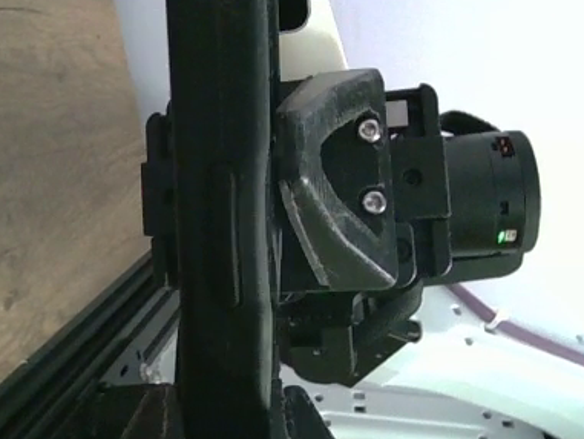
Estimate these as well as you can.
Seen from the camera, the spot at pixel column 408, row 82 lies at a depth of 69 centimetres.
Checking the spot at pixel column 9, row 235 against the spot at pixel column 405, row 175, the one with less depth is the spot at pixel column 405, row 175.
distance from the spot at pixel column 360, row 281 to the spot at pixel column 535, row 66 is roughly 59 centimetres
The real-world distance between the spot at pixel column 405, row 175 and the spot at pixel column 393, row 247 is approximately 3 centimetres.
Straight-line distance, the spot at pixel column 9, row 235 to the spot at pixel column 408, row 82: 47 centimetres.
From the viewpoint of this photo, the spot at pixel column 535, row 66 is 68 centimetres away.
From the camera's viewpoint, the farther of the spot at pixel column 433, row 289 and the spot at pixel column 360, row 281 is the spot at pixel column 433, row 289.
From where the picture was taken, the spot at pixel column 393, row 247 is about 18 centimetres away.
